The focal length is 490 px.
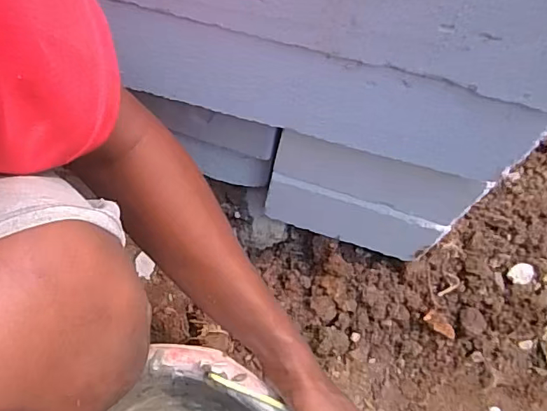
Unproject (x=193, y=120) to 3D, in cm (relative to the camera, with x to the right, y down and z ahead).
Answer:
(-8.6, -8.9, 51.4)

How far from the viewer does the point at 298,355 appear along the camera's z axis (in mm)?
421

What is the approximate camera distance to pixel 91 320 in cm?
20.5

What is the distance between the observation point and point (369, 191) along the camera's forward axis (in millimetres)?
526

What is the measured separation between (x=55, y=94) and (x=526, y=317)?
0.646 m

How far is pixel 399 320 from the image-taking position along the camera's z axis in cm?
63.1

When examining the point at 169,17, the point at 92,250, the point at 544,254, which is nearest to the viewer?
the point at 92,250

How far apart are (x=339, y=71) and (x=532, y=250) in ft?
1.446

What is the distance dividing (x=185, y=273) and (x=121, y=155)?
111mm

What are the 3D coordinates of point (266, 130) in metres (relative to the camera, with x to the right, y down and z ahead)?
(-0.009, -0.074, 0.498)

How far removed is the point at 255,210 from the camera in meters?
0.663

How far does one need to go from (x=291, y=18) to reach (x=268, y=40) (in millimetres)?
24

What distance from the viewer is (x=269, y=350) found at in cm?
41.7

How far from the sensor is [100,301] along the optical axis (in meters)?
0.210

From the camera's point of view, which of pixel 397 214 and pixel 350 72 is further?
pixel 397 214

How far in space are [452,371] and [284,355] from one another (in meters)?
0.320

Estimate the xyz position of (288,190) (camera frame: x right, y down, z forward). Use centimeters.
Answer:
(1.5, -1.6, 55.3)

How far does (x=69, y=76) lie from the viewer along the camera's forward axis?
9.32 inches

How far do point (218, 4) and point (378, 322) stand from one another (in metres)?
0.442

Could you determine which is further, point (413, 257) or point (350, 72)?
point (413, 257)

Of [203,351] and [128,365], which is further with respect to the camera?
[203,351]

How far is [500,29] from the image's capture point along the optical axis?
0.305 m

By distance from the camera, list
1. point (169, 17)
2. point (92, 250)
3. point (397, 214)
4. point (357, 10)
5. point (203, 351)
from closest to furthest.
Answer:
point (92, 250), point (357, 10), point (169, 17), point (203, 351), point (397, 214)
